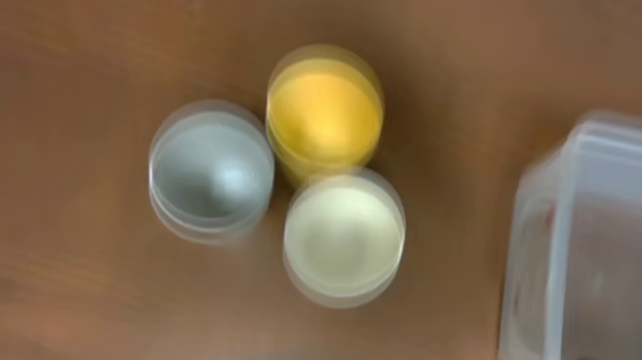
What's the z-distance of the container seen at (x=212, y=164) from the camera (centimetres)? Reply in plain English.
The container seen at (x=212, y=164) has a depth from the camera of 31.0 cm.

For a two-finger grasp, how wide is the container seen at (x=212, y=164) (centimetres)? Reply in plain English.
The true width of the container seen at (x=212, y=164) is 7.7 cm.

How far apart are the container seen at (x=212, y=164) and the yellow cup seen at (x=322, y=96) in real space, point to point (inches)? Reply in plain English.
From the container seen at (x=212, y=164) to the yellow cup seen at (x=322, y=96) it is 3.8 in.

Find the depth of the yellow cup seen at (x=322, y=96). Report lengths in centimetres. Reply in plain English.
The depth of the yellow cup seen at (x=322, y=96) is 28.5 cm.

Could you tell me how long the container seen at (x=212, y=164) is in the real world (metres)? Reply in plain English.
The longest side of the container seen at (x=212, y=164) is approximately 0.120 m.

